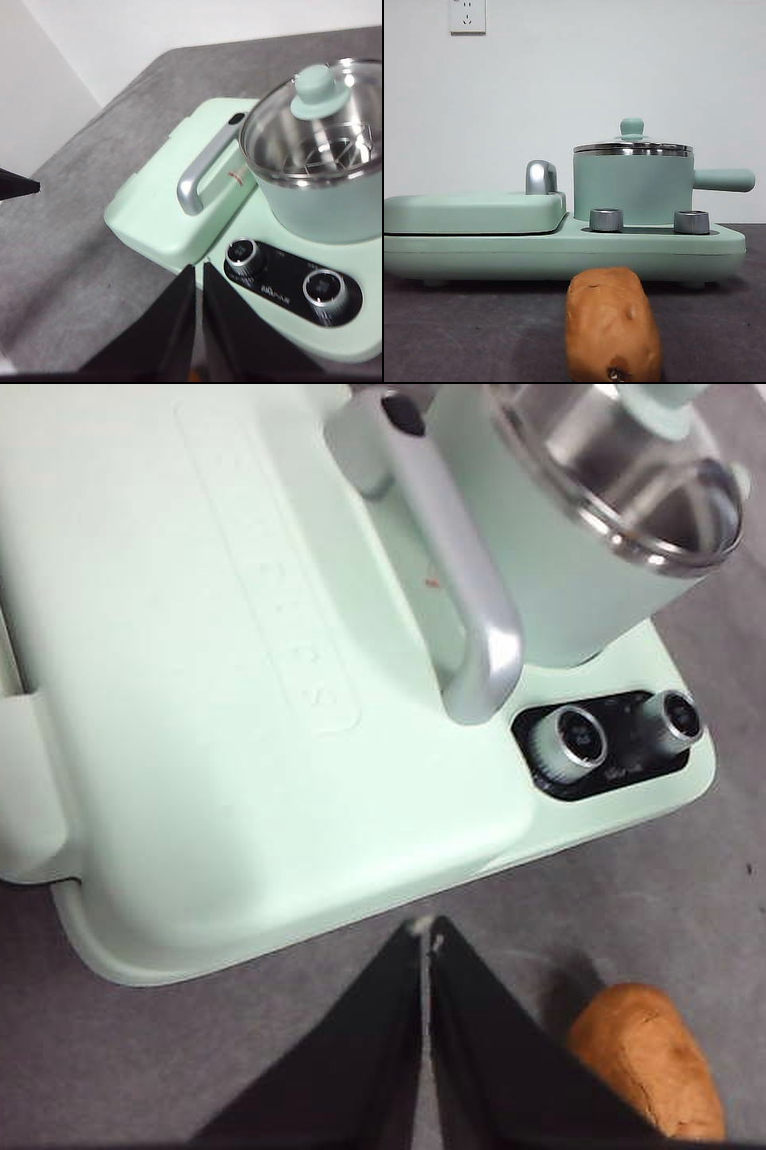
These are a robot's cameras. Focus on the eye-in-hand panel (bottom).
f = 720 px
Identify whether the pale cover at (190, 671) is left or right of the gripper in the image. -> Looks like left.
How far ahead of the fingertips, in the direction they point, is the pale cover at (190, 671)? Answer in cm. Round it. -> It's 12 centimeters.
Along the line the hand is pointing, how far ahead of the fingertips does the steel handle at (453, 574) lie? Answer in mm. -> 166 millimeters along the approach axis.
